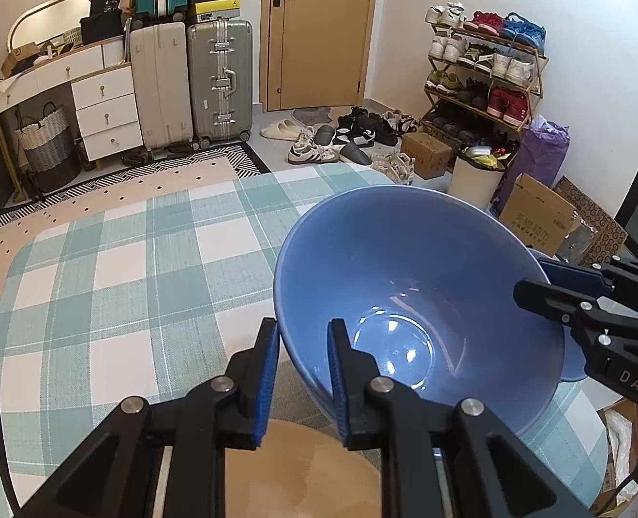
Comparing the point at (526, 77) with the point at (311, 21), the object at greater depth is the point at (311, 21).
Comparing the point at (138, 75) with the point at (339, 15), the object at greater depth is the point at (339, 15).
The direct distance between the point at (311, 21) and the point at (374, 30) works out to 0.8 metres.
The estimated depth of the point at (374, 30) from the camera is 2.5 metres.
